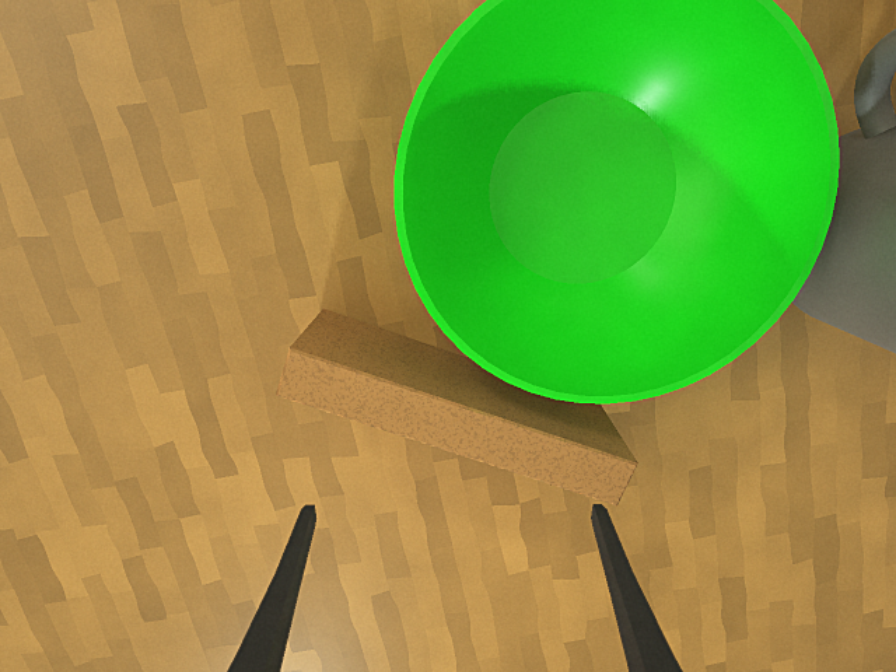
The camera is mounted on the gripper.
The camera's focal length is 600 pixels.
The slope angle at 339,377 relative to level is 0 deg.
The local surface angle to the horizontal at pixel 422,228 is 65 deg.
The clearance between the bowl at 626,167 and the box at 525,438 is 10 mm.
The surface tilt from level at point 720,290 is 57 deg.
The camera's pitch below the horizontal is 74 deg.
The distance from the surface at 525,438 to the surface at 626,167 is 106 mm.
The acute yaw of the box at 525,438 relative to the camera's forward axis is 70 deg.
